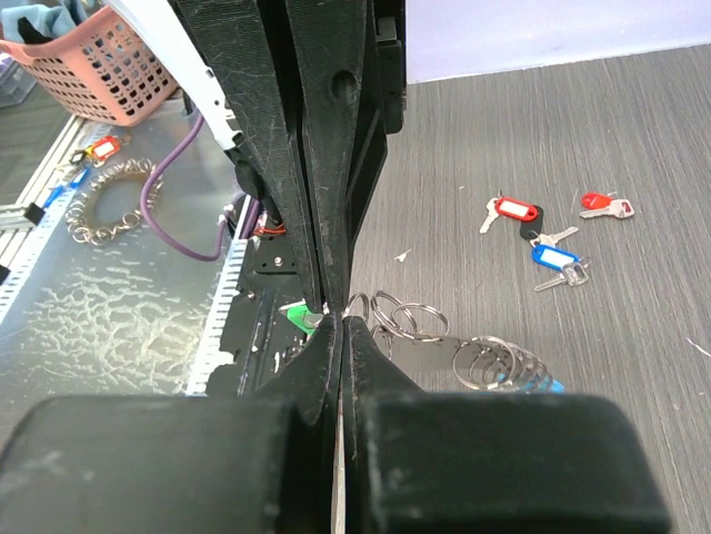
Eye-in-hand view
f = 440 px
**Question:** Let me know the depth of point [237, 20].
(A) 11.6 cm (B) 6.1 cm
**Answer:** (A)

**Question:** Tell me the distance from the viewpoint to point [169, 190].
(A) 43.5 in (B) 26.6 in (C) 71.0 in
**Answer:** (B)

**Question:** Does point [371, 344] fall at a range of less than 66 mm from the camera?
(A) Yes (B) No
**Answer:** (B)

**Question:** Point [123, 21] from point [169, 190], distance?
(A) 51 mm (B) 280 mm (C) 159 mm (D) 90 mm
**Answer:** (B)

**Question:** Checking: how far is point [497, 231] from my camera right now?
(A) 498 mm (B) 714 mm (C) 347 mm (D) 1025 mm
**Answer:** (A)

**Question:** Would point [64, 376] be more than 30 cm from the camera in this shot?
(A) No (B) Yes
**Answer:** (B)

